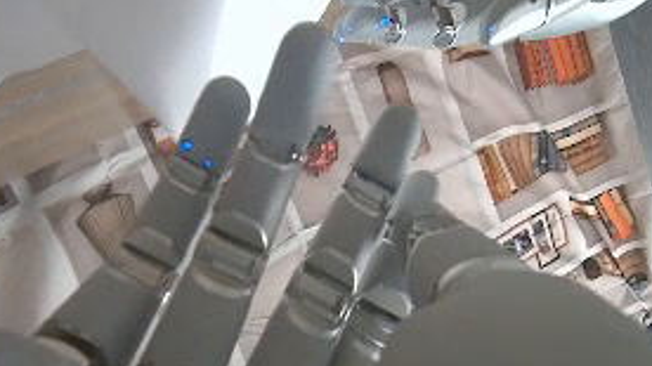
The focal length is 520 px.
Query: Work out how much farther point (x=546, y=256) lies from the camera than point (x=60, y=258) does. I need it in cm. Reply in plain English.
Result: That's about 45.8 centimetres.
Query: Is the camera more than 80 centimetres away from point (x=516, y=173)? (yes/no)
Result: Yes
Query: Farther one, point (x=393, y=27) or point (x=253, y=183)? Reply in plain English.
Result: It would be point (x=393, y=27).
